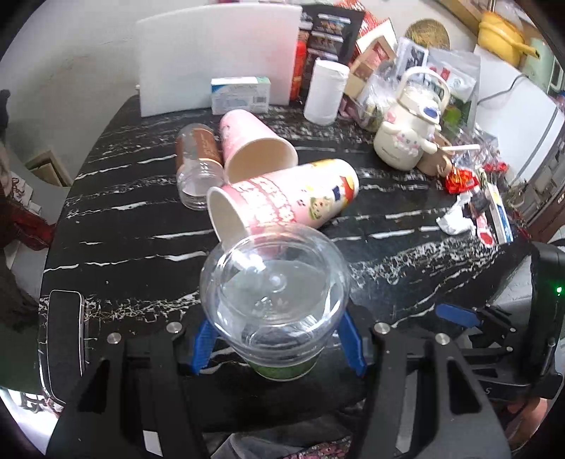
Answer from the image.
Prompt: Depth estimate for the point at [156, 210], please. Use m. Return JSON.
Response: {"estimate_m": 0.253}

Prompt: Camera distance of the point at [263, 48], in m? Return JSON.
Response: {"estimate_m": 0.336}

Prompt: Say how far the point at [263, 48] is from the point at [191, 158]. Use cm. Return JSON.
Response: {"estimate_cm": 31.5}

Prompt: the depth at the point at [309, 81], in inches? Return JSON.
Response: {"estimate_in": 17.5}

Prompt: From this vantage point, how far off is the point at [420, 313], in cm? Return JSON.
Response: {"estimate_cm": 21.1}

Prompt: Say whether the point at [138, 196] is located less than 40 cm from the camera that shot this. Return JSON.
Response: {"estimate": true}

